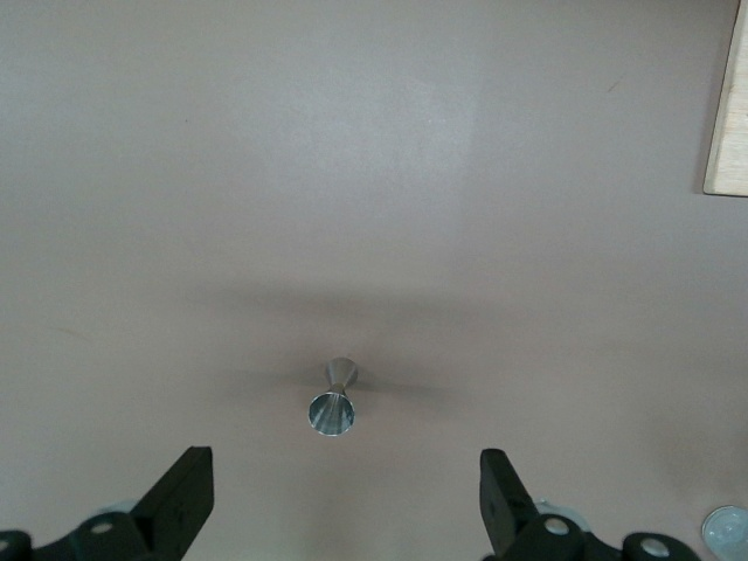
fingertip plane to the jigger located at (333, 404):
29.0 centimeters
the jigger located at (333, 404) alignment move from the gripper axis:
left by 3.6 centimeters / down by 8.5 centimeters
